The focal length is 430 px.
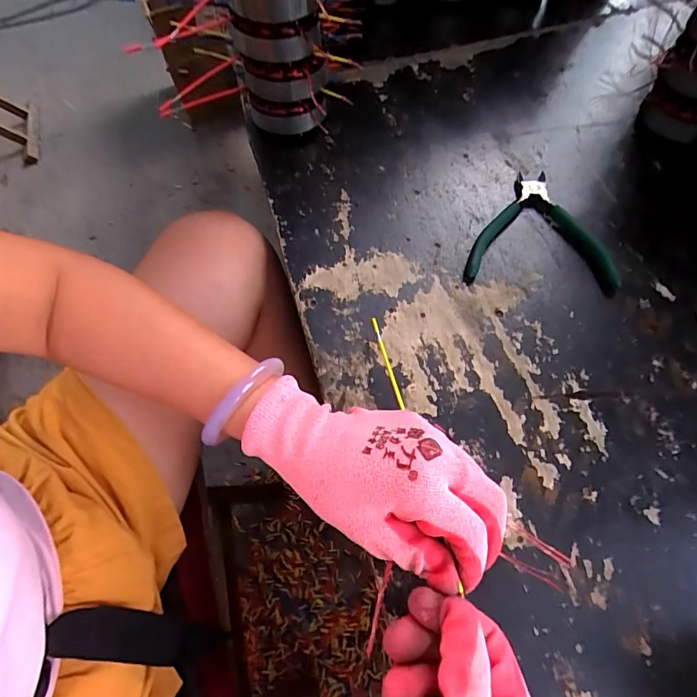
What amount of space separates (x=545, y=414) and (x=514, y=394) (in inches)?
1.03

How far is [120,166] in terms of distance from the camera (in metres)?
1.395

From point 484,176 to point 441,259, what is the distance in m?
0.123

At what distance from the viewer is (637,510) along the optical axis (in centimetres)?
30.0

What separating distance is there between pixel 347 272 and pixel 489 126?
0.264m

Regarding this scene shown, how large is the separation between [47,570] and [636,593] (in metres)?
0.398

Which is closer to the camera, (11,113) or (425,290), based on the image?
(425,290)

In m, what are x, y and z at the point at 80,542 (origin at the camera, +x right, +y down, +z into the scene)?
(-0.202, 0.147, 0.326)

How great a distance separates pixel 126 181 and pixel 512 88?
4.143 feet

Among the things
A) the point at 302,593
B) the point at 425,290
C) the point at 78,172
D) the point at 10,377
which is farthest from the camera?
the point at 78,172

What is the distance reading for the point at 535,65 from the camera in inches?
21.55

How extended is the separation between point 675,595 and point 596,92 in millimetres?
492

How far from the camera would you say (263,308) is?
46.5cm

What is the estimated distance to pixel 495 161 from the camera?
46.9 centimetres

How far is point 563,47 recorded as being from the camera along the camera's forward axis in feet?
1.846

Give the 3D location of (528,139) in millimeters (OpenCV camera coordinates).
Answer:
(202, -234, 484)

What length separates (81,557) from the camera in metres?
0.321

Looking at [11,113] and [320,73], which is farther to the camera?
[11,113]

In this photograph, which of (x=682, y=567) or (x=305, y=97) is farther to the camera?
(x=305, y=97)

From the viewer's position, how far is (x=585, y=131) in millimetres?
488

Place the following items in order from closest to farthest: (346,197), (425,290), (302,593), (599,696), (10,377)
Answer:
(599,696) → (425,290) → (346,197) → (302,593) → (10,377)

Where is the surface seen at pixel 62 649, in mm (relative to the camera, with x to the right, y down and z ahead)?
(-182, 191, 274)

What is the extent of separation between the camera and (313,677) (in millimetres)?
712
